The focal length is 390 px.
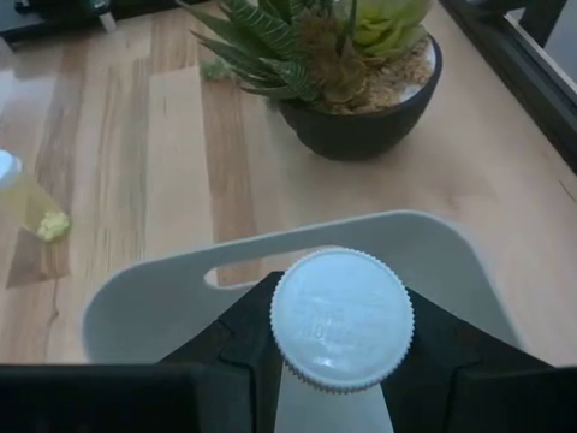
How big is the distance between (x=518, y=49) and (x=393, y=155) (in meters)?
0.12

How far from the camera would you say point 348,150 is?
240 millimetres

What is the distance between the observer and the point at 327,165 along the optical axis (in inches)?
10.12

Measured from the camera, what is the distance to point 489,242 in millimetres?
214

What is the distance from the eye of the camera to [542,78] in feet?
0.83

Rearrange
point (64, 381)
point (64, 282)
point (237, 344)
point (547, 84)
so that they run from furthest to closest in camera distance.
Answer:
point (547, 84), point (64, 282), point (237, 344), point (64, 381)

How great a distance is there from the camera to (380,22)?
0.20 metres

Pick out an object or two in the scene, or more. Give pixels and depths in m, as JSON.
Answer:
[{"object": "white-capped pill bottle", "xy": [341, 315], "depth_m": 0.071}]

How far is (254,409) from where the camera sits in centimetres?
6.0

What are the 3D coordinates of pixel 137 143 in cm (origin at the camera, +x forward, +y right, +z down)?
(28.8, -11.1, -5.4)

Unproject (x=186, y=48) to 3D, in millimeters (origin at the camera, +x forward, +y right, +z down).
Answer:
(348, -91, -149)

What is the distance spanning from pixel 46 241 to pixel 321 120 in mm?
190

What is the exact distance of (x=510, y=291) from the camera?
0.651 ft

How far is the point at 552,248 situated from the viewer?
0.21 m

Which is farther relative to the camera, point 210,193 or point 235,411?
point 210,193

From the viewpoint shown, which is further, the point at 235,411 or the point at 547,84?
the point at 547,84

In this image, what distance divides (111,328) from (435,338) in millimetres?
117

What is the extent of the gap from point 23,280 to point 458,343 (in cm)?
25.2
